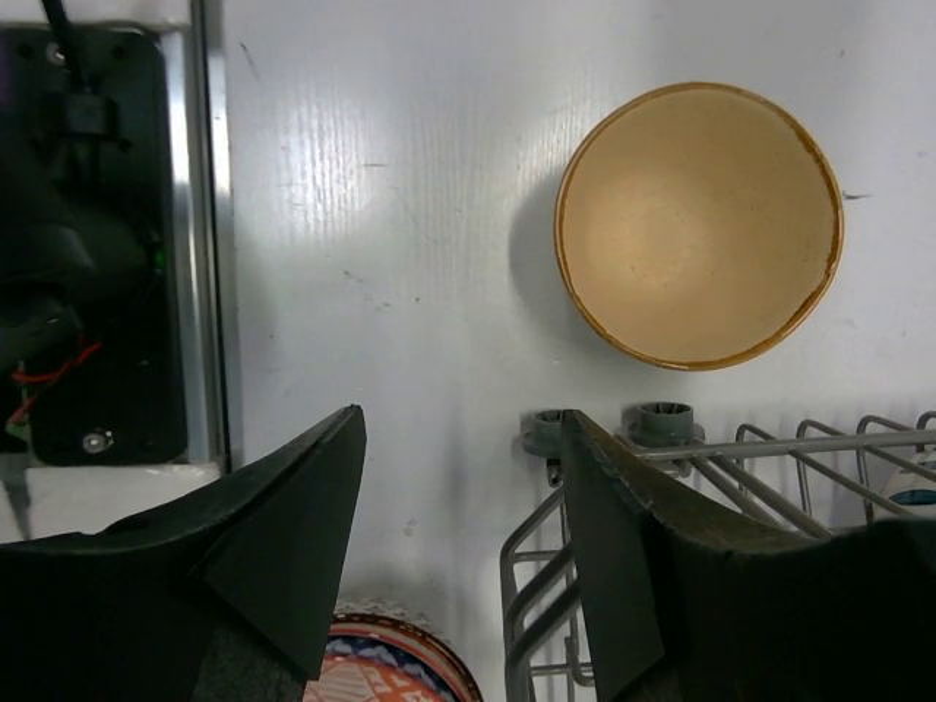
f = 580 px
the tan bowl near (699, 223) z-depth	27.2 cm.
left or right from the gripper to the tan bowl	Right.
